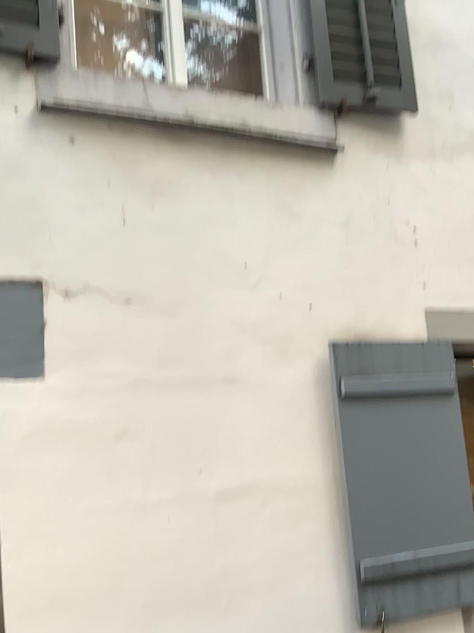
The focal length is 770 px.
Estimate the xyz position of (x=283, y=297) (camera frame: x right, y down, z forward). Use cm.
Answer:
(21, -8, 340)

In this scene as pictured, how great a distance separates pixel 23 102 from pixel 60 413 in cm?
122

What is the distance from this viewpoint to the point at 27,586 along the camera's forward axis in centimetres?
266

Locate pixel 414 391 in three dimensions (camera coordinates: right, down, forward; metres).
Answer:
(0.81, 0.35, 3.52)

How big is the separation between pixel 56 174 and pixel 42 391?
858mm

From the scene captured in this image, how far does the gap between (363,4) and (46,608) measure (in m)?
3.15

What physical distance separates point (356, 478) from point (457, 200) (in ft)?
5.32

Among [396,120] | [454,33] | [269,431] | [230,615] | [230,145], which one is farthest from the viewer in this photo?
[454,33]

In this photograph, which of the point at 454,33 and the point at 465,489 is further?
the point at 454,33

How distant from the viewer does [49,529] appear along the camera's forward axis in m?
2.75

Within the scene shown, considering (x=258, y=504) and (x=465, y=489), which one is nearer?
(x=258, y=504)

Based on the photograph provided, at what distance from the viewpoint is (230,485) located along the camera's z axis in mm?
3101

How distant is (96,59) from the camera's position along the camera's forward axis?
362cm

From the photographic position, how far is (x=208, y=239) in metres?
3.31

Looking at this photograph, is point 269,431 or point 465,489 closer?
point 269,431

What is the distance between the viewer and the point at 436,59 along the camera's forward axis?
4183 mm

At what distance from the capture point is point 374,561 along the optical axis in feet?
10.6

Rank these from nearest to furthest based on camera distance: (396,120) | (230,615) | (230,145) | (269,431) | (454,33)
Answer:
(230,615)
(269,431)
(230,145)
(396,120)
(454,33)

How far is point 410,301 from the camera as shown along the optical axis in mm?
3705

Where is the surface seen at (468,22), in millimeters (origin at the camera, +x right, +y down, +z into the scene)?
(1286, -1627, 4352)

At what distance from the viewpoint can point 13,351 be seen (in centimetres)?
284

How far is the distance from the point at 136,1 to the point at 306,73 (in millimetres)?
871

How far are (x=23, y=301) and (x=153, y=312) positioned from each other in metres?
0.52
